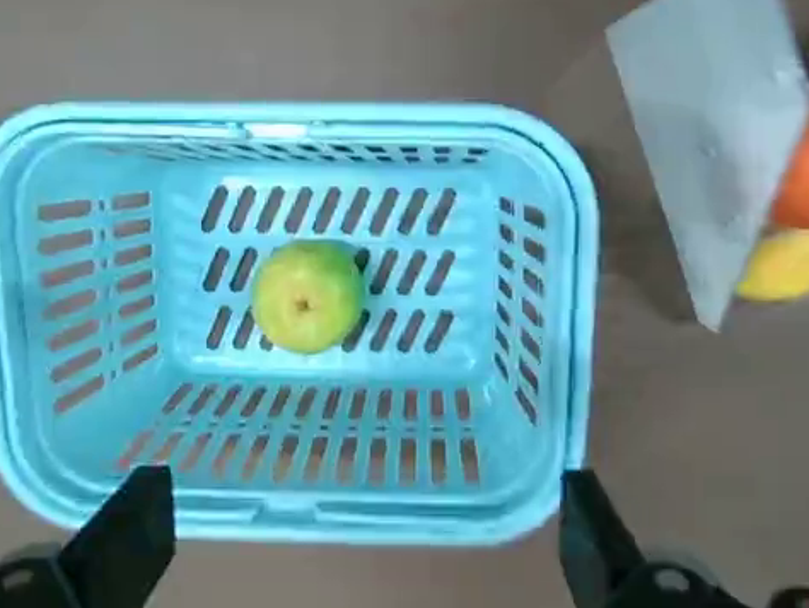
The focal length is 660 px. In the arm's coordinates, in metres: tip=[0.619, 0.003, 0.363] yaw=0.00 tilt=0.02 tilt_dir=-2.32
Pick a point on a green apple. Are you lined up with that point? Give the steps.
Green apple: at (309, 287)
Going straight down, the gripper lands at: (408, 264)
Offset right in the picture ≈ -0.066 m
Offset up in the picture ≈ -0.006 m
Picture right, in the arm's axes = (cos(yaw), sin(yaw)) = (cos(0.00), sin(0.00)) = (1.000, 0.000)
Picture up, in the arm's axes = (-sin(yaw), cos(yaw)) = (0.000, 1.000)
Move = offset right × picture right + offset up × picture up = -0.066 × (1.000, 0.000) + (-0.006) × (0.000, 1.000) = (-0.066, -0.006) m
New position = tip + move = (0.619, 0.003) + (-0.066, -0.006) = (0.553, -0.003) m
Distance to move = √((-0.066)² + (-0.006)²) = 0.066 m
Lined up (within 0.02 m)? 0.066 ≥ 0.02, so no
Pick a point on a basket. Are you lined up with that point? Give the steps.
Basket: at (120, 221)
Going straight down, the gripper lands at: (408, 264)
Offset right in the picture ≈ -0.198 m
Offset up in the picture ≈ 0.040 m
Picture right, in the arm's axes = (cos(yaw), sin(yaw)) = (cos(0.00), sin(0.00)) = (1.000, 0.000)
Picture up, in the arm's axes = (-sin(yaw), cos(yaw)) = (0.000, 1.000)
Move = offset right × picture right + offset up × picture up = -0.198 × (1.000, 0.000) + 0.040 × (0.000, 1.000) = (-0.198, 0.040) m
New position = tip + move = (0.619, 0.003) + (-0.198, 0.040) = (0.421, 0.043) m
Distance to move = √((-0.198)² + 0.040²) = 0.202 m
Lined up (within 0.02 m)? 0.202 ≥ 0.02, so no
